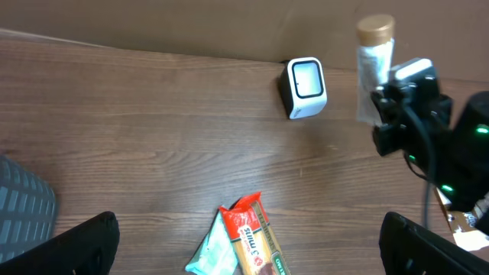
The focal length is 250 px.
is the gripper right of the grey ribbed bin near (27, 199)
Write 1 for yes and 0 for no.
1
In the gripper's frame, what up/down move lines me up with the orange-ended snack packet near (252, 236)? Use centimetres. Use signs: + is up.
-30.6
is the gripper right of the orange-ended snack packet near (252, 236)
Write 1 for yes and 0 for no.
0
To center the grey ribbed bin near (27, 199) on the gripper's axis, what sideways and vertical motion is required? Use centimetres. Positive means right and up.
[-30.4, -15.5]
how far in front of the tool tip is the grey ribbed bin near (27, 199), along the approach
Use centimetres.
19.8
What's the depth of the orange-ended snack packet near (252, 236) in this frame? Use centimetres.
47.6
